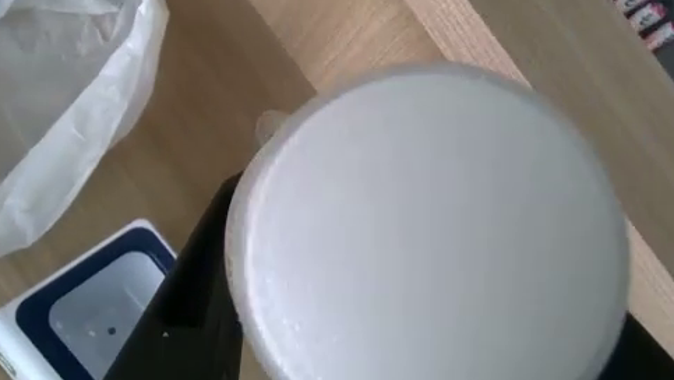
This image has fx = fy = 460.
The surface at <254, 45> is at a depth of 490 mm.
The surface at <317, 69> is at a depth of 455 mm.
The surface at <80, 284> is at a depth of 272 mm.
The surface at <253, 34> is at a depth of 488 mm.
